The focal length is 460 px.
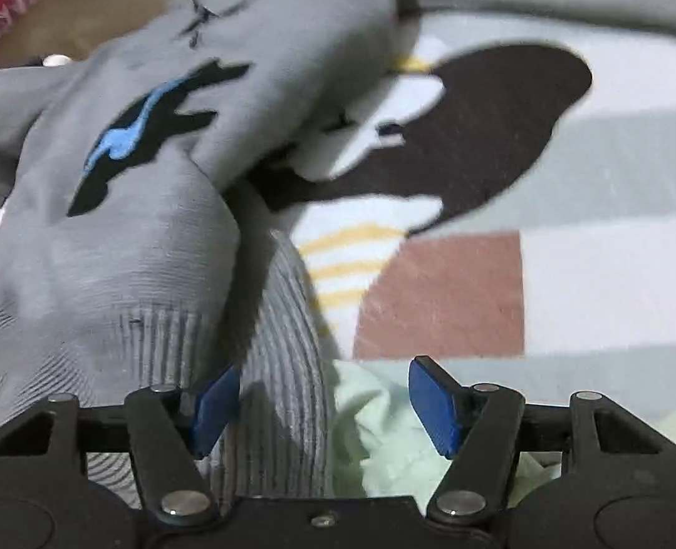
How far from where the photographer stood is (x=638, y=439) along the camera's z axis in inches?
2.71

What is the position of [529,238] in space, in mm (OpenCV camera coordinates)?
(73, -13, 166)

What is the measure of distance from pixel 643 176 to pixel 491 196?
0.219ft

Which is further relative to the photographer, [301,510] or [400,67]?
[400,67]

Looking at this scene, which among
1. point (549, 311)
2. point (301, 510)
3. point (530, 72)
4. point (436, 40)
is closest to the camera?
point (301, 510)

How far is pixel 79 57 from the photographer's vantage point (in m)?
0.696

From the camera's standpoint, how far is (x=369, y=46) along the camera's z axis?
9.95 inches

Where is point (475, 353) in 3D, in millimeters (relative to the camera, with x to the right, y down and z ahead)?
(47, 27, 152)

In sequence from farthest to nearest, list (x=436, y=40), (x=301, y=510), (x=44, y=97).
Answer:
1. (x=44, y=97)
2. (x=436, y=40)
3. (x=301, y=510)

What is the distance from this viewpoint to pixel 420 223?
19.1 centimetres

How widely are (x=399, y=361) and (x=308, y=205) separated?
0.097m

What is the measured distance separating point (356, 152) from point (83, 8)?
0.677 m

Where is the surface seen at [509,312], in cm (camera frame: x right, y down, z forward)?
(6.0, 1.3, 15.5)

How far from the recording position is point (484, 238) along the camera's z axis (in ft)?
0.573

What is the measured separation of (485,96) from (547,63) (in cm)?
4.3

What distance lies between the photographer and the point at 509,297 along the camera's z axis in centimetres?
15.8

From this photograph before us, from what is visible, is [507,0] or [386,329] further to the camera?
[507,0]

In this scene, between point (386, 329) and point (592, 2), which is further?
point (592, 2)

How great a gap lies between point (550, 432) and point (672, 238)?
108mm

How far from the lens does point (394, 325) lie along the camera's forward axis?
0.560 ft

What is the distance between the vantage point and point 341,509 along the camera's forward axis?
2.27 inches

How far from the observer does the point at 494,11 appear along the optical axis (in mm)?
254

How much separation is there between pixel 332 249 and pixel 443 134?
0.078m
